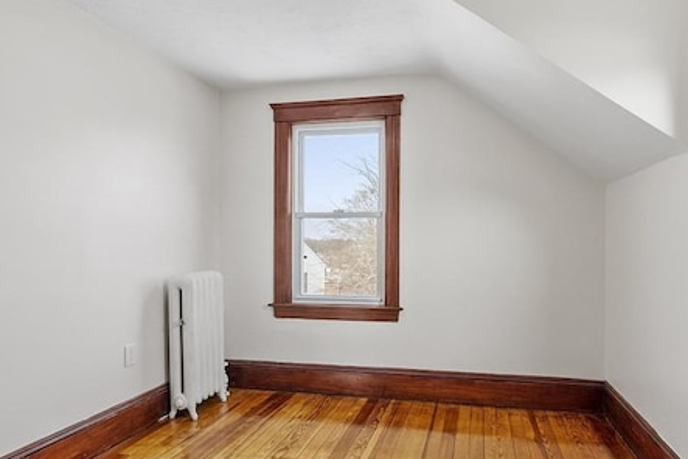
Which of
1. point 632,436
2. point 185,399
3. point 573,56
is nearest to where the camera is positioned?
point 573,56

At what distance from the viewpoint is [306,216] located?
3449 mm

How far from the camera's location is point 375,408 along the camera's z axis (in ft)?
9.66

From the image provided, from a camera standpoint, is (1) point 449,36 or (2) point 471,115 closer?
(1) point 449,36

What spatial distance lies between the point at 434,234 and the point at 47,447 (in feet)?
7.78

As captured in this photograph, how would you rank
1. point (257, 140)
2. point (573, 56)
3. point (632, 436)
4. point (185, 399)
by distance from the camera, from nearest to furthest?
1. point (573, 56)
2. point (632, 436)
3. point (185, 399)
4. point (257, 140)

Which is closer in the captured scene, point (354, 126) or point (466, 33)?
point (466, 33)

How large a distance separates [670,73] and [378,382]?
2.51 meters

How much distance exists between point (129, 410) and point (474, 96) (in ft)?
9.39

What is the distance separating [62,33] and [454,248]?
247cm

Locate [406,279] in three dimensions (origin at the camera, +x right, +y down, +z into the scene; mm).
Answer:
(455, 361, 3125)

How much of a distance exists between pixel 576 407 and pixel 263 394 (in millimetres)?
2171

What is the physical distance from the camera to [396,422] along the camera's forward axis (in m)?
2.70

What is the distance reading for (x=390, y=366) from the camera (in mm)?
3144

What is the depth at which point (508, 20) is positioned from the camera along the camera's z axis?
189cm

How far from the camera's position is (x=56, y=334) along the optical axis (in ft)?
7.57

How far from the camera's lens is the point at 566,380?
2.77m

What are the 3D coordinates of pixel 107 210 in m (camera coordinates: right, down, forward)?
(-1.26, -0.10, 2.59)

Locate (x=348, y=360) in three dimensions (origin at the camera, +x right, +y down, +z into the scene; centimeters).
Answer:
(5, 96, 324)

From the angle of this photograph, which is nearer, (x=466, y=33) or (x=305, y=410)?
(x=466, y=33)

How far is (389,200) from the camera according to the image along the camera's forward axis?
3.17 metres

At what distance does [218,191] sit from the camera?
11.7 ft

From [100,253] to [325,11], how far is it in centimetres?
174
